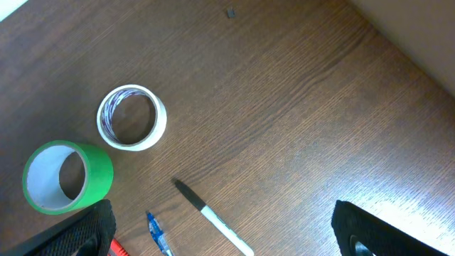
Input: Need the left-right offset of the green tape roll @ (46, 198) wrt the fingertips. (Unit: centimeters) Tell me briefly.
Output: Something like 23.0 cm to the left.
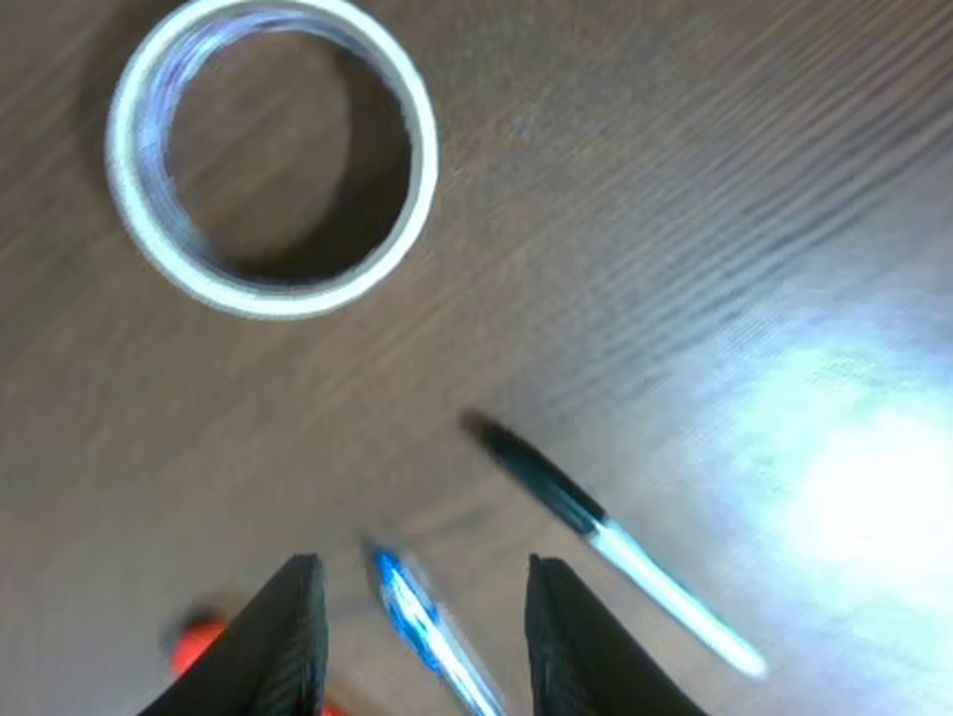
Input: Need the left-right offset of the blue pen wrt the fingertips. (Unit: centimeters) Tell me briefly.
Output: Something like 0.3 cm to the left.
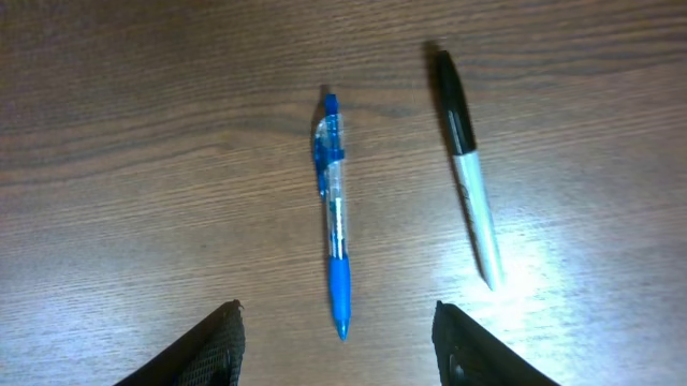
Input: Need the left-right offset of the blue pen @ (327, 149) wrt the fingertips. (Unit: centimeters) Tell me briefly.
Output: Something like 0.7 cm to the left.
